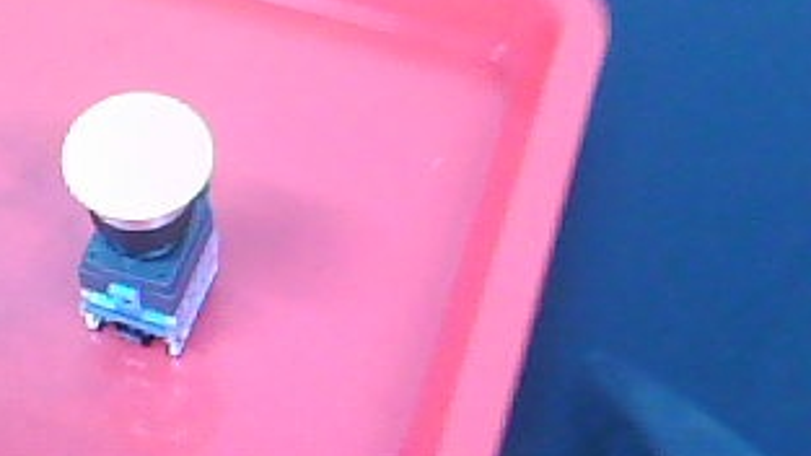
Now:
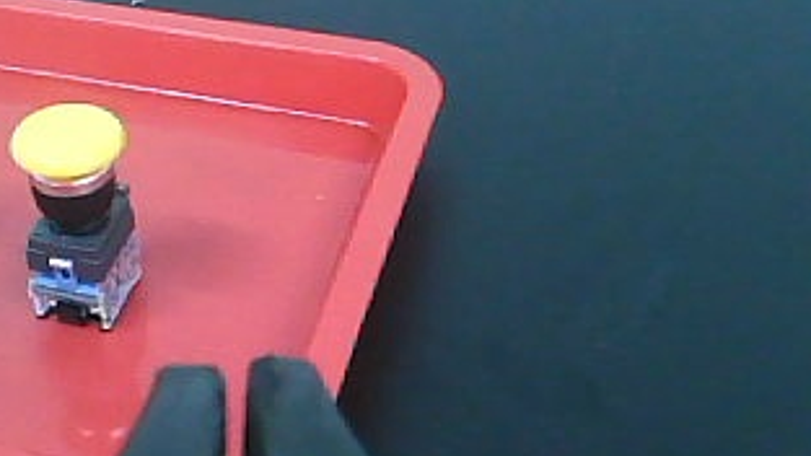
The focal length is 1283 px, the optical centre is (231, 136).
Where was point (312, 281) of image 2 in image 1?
[428, 292]
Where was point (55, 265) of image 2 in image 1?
[116, 291]
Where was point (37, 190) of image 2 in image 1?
[98, 218]
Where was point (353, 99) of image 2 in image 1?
[484, 23]
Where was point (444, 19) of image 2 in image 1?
out of view
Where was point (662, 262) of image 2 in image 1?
out of view
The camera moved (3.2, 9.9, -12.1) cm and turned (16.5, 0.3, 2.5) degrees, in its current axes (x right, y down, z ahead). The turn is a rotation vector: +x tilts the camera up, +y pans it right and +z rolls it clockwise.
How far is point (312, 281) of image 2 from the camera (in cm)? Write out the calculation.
In image 1: (428, 292)
Lens distortion: small
Without the rotation = (428, 292) rotated by (-16.5, -0.3, -2.5) degrees = (452, 682)
Shift in y = 682 − 281 = 401 px
Pixels from centre = 682 − 136 = 546 px
Depth = (focal length × move down − pixels from centre × move ahead) ÷ shift = (1283 × 9.9 − 546 × (-12.1)) ÷ 401 = (12701.7 − (-6606.6)) ÷ 401 = 19308.3 ÷ 401 = 48.2 cm
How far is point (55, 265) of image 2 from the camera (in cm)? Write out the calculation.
In image 1: (116, 291)
Lens distortion: small
Without the rotation = (116, 291) rotated by (-16.5, -0.3, -2.5) degrees = (115, 697)
Shift in y = 697 − 265 = 432 px
Pixels from centre = 697 − 136 = 561 px
Depth = (focal length × move down − pixels from centre × move ahead) ÷ shift = (1283 × 9.9 − 561 × (-12.1)) ÷ 432 = (12701.7 − (-6788.1)) ÷ 432 = 19489.8 ÷ 432 = 45.1 cm
